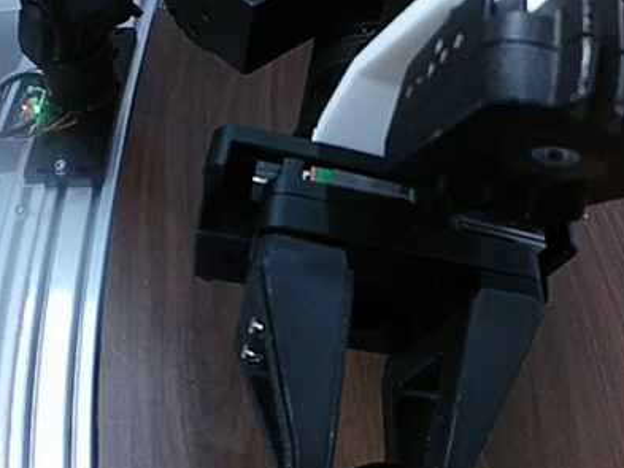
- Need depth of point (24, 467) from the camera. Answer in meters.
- 0.287 meters
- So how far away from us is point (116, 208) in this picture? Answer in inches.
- 15.8 inches
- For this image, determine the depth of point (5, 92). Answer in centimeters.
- 45.8 centimeters
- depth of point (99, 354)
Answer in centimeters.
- 33.8 centimeters
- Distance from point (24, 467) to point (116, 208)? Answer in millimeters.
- 202 millimeters
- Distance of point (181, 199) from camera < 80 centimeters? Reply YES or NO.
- YES
